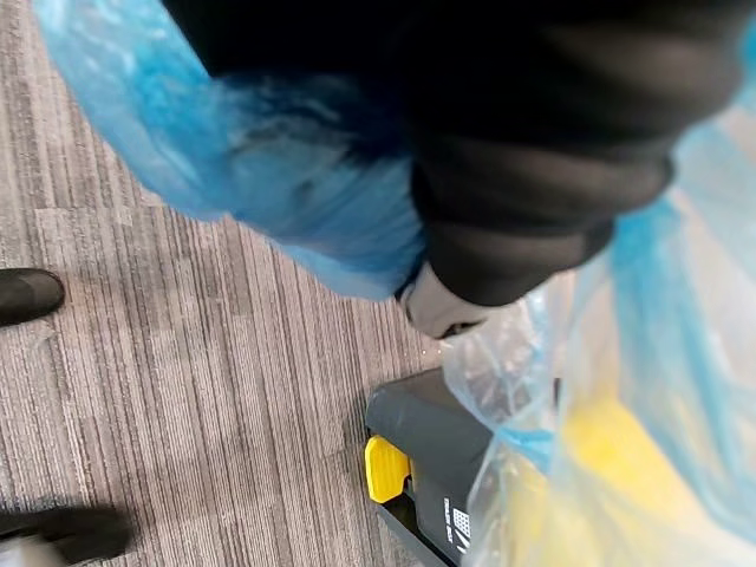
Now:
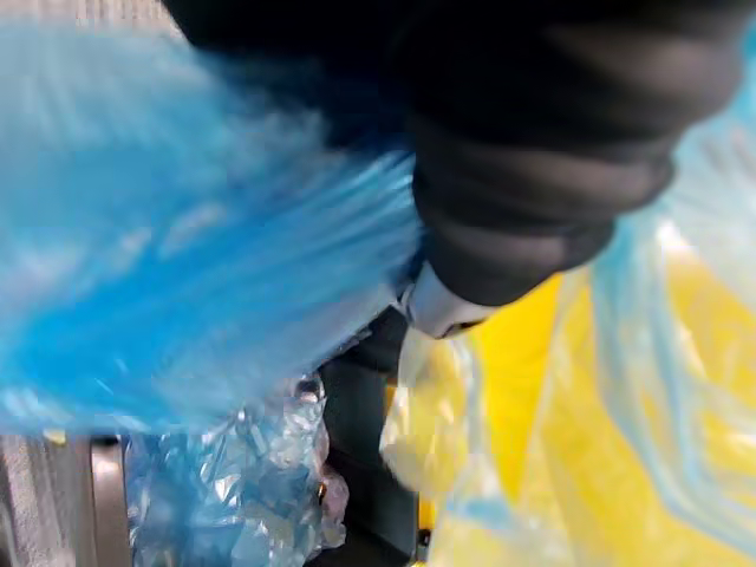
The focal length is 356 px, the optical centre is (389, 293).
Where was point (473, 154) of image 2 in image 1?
on the gripper
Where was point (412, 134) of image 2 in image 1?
on the gripper
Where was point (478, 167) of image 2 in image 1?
on the gripper
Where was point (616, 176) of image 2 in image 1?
on the gripper
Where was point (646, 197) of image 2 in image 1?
on the gripper
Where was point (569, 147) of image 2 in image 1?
on the gripper
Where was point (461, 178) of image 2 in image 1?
on the gripper
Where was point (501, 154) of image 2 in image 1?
on the gripper
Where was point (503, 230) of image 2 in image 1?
on the gripper
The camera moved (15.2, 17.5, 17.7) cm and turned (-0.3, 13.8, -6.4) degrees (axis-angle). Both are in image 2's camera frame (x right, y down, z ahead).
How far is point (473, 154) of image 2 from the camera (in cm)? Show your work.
In image 1: it moves with the camera, so can't triangulate
Depth by eye: about 7.4 cm
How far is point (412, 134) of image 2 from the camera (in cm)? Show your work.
In image 1: it moves with the camera, so can't triangulate
Depth by eye: about 8.0 cm
